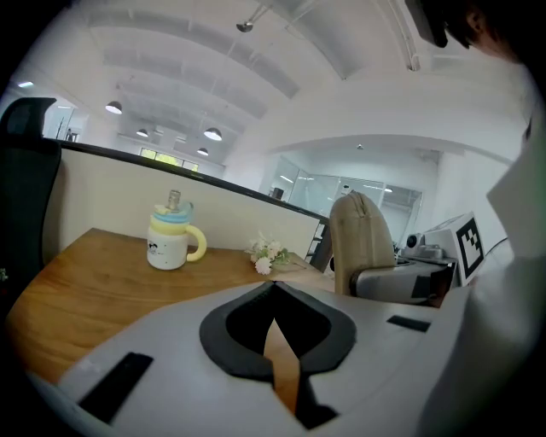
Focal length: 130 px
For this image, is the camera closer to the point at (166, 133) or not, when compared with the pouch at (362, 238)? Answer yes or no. no
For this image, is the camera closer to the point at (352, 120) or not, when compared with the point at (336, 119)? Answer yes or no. yes
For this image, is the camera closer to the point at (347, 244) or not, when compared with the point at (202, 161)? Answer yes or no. yes
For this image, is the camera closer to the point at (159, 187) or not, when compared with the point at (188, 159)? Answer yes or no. yes
